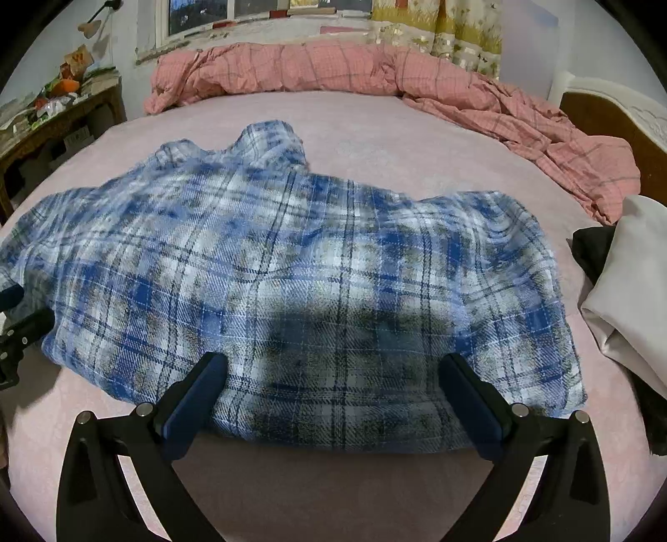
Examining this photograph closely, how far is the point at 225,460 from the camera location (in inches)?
3.51

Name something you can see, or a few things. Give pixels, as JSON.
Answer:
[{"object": "black cloth", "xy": [592, 250]}, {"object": "pale grey folded cloth", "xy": [630, 284]}]

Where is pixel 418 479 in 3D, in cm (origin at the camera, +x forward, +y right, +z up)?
(8.3, 3.7, -8.6)

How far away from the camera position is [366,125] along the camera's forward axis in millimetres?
402

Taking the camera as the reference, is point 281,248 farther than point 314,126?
No

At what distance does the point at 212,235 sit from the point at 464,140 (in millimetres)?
514

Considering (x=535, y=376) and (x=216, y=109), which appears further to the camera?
(x=216, y=109)

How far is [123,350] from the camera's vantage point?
9.1cm

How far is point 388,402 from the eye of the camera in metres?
0.096

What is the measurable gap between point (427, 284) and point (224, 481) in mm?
138

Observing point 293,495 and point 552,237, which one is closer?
point 293,495

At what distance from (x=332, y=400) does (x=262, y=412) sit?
0.096 ft

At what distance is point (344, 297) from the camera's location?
11.4 centimetres

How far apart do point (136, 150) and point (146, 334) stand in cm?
48.5

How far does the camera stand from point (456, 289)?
129mm

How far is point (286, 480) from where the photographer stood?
8.5 cm

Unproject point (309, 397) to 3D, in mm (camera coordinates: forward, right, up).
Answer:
(95, -10, -46)

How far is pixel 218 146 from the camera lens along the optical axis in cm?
31.5
